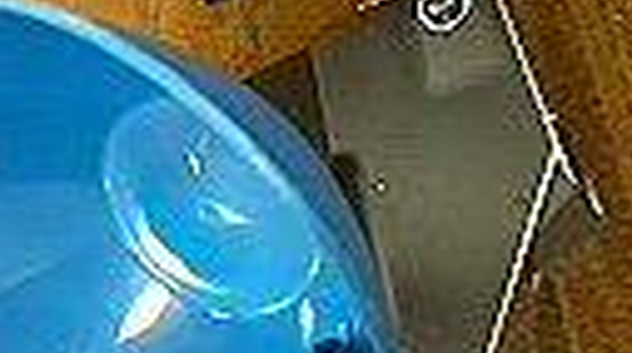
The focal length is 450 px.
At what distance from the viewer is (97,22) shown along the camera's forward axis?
3.70 inches

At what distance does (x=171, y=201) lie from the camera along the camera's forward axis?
0.179 m

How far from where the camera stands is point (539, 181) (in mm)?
431

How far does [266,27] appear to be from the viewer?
94.7 cm

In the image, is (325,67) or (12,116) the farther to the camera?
(325,67)

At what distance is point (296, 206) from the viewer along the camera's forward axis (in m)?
0.092

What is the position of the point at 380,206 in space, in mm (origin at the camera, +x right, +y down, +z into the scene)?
(71, 33, 505)

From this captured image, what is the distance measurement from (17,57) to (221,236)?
0.094 meters

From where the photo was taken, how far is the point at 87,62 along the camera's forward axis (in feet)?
0.432

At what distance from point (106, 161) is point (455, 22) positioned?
43.0 cm

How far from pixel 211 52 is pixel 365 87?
591 millimetres

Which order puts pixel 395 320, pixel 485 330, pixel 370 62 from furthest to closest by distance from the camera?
pixel 370 62, pixel 395 320, pixel 485 330

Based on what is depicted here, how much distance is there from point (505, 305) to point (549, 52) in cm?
46.2

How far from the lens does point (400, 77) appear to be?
0.520 meters

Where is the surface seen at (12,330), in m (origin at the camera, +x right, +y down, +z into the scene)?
(-0.115, 0.059, 0.164)

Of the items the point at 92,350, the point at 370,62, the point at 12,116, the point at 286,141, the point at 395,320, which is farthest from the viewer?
the point at 370,62

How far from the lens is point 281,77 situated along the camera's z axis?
65.0cm

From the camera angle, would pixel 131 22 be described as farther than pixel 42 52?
Yes

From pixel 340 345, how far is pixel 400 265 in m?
0.379

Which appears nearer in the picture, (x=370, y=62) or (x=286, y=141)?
(x=286, y=141)

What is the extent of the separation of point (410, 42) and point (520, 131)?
15.9 centimetres

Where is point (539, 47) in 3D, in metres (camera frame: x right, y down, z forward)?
(0.345, -0.202, 0.719)

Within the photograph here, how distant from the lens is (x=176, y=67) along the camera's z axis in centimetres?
9.4
